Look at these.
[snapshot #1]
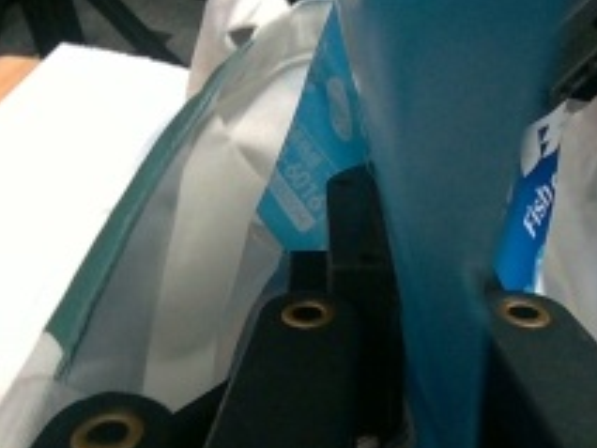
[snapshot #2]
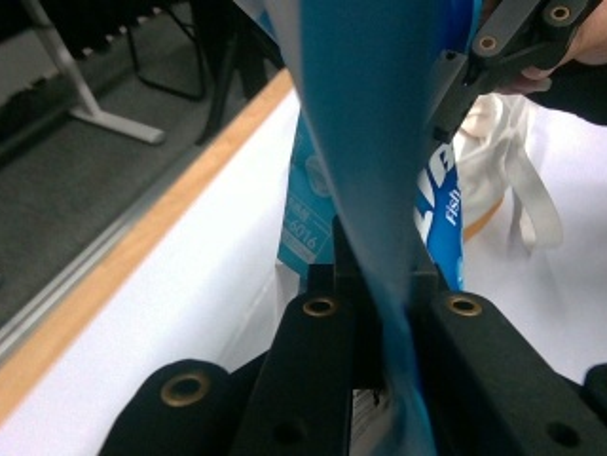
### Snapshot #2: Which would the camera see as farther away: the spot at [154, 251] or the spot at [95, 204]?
spot at [95, 204]

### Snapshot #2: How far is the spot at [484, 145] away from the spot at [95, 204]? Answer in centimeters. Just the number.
142.1

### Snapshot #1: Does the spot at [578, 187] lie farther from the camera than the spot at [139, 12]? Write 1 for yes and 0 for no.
0

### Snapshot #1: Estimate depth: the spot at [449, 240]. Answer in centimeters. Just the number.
7.3

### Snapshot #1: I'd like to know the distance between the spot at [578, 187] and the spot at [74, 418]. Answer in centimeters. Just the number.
19.8

